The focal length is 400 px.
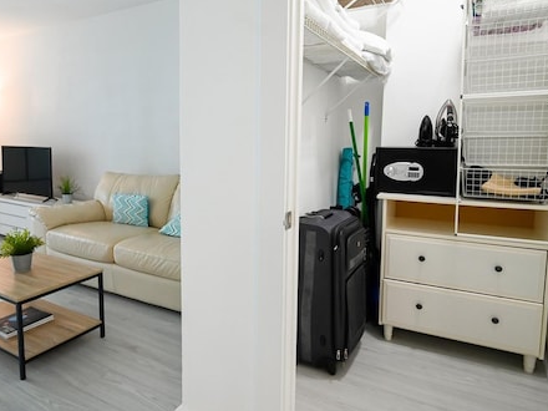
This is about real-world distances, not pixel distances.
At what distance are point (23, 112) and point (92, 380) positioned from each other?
417 centimetres

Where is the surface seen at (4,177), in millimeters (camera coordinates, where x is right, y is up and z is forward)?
(-3200, 328, 4346)

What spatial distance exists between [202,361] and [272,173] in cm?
74

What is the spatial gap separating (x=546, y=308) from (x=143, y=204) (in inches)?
109

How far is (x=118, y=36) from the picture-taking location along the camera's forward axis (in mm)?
3820

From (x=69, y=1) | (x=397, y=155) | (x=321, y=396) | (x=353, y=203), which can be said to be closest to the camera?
(x=321, y=396)

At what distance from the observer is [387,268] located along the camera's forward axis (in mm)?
2320

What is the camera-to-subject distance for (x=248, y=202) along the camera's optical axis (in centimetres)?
127

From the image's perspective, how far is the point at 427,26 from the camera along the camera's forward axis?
2.46 metres

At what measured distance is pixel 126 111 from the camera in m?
3.91

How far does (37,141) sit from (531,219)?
4.97 metres

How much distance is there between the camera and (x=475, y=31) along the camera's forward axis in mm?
2108

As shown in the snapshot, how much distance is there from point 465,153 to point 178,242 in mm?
1882

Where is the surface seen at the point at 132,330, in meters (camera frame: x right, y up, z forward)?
(-0.86, -0.76, 2.36)

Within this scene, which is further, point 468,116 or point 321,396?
point 468,116

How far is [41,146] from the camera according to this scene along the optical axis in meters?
4.57

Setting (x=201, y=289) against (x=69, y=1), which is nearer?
(x=201, y=289)

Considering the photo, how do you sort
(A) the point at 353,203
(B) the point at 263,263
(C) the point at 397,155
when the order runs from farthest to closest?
(A) the point at 353,203 → (C) the point at 397,155 → (B) the point at 263,263

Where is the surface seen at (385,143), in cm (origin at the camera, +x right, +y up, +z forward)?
(71, 40, 263)

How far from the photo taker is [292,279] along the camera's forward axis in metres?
1.31

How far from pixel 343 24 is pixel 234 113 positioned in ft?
2.92

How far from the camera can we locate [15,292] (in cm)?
183

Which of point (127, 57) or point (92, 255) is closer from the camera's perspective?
point (92, 255)
